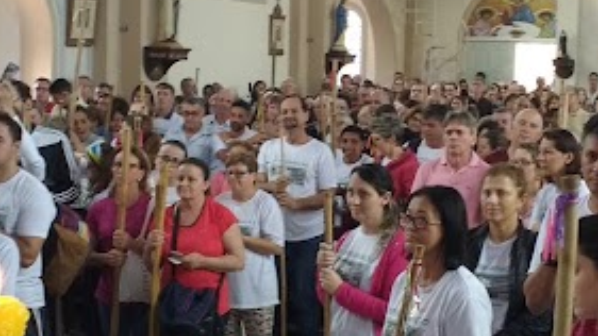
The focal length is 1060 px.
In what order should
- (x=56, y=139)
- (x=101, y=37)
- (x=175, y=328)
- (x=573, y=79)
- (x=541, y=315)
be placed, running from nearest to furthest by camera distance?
1. (x=541, y=315)
2. (x=175, y=328)
3. (x=56, y=139)
4. (x=101, y=37)
5. (x=573, y=79)

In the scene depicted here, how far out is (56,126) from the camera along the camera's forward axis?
8.26 metres

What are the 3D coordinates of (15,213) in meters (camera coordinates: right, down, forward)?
(-1.28, 0.20, 4.88)

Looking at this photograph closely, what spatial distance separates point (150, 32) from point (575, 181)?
13422mm

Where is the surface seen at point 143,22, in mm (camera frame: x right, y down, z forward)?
(-2199, -2077, 15134)

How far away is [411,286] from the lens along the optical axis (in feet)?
11.6

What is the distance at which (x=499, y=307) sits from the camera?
4.34 meters

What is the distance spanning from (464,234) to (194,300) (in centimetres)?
191

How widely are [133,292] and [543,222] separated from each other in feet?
7.03

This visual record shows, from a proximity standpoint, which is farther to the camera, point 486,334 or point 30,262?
point 30,262

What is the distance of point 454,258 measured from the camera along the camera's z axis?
3.56 metres

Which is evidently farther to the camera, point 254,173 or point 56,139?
point 56,139

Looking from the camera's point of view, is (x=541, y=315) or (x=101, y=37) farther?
(x=101, y=37)

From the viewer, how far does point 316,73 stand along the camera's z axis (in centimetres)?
1907

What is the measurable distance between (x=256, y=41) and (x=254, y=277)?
41.7ft

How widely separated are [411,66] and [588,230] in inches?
827

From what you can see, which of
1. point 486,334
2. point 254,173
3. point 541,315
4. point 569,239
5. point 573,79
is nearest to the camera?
point 569,239

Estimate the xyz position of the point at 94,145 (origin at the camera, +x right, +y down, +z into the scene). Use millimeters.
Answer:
(-1501, -168, 7908)

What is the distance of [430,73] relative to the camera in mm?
23410

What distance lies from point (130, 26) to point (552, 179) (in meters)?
11.0

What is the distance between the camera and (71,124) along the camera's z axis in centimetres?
809

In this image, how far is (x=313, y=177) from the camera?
23.7 ft

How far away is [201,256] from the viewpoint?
5.04 m
